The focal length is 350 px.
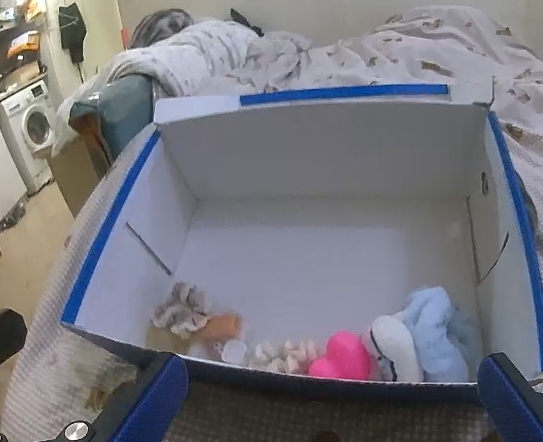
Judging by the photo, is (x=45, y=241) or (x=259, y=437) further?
(x=45, y=241)

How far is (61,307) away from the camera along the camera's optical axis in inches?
16.22

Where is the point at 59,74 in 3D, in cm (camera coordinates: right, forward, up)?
(-199.9, 260.8, 136.8)

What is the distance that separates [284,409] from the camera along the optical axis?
0.25 m

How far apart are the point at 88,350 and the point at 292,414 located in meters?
0.24

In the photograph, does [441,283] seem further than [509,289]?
Yes

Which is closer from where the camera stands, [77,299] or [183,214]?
[77,299]

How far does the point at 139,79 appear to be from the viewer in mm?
701

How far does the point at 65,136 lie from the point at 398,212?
83.7 centimetres

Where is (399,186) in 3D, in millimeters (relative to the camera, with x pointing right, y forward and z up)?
(134, 353, 39)

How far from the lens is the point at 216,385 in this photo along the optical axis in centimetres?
27.7

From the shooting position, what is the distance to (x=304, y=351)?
0.871 ft

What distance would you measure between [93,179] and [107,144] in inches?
13.93

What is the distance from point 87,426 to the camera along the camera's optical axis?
67 millimetres

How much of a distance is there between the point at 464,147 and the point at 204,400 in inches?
13.02

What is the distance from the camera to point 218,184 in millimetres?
420

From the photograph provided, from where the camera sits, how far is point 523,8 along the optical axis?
3.969ft

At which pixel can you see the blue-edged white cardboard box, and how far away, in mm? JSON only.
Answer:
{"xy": [519, 226], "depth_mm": 185}
